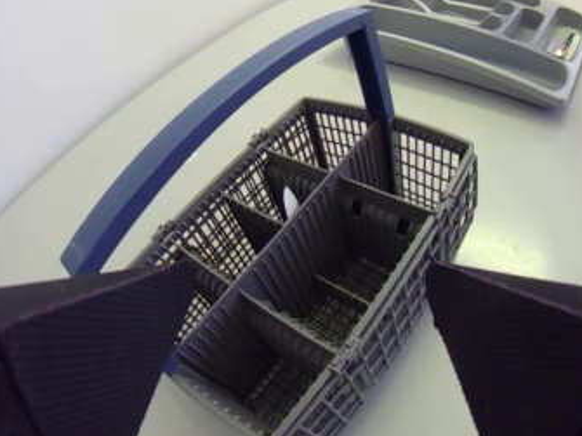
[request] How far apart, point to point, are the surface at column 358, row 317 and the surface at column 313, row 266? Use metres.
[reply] 0.051 m
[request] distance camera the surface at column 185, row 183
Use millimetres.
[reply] 475 mm
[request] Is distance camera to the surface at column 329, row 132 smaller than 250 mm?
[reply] no
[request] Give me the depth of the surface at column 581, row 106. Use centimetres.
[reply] 37.8 cm
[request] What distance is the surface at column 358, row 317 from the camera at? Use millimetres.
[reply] 276 mm
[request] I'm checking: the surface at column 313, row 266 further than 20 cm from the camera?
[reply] yes
